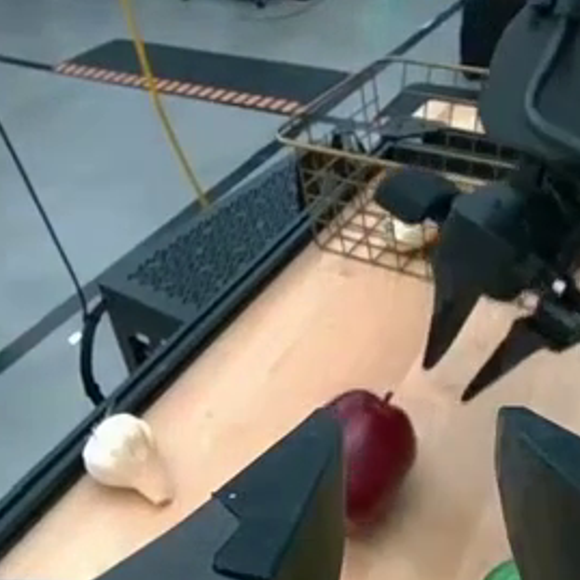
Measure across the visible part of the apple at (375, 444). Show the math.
Physical size ≈ 7.6 cm
Endpoints: (367, 390), (385, 512)
Size in the image = sqrt((385 - 367)^2 + (512 - 390)^2) = 123 px
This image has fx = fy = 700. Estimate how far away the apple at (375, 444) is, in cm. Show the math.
Depth = focal length * physical size / size in the image = 700 * 7.6 / 123 = 43.3 cm
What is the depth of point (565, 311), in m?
0.37
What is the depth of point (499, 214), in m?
0.33
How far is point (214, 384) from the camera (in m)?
0.54
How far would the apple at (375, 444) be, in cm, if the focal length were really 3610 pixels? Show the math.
Depth = focal length * physical size / size in the image = 3610 * 7.6 / 123 = 223.1 cm
